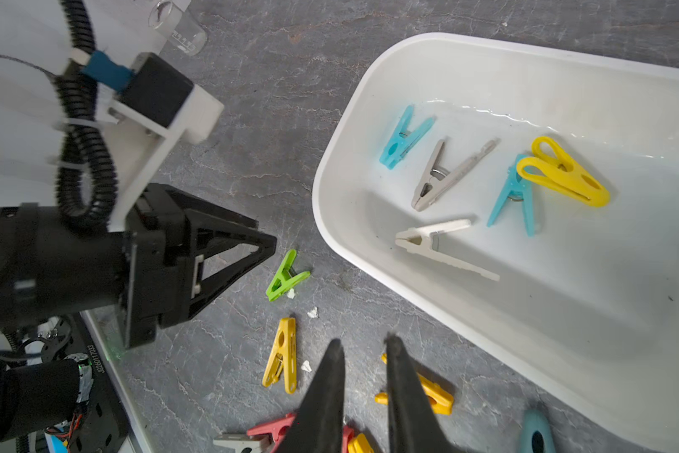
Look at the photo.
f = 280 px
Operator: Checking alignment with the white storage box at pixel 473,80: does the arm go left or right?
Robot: right
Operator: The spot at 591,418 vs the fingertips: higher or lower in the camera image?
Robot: lower
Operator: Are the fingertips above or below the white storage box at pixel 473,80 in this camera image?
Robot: below
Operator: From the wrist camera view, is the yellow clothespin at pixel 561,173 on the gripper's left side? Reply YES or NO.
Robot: NO
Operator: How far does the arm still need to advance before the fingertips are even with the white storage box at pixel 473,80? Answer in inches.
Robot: 6.7 inches
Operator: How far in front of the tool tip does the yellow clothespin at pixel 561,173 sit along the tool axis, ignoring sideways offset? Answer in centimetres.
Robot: 11.1 centimetres
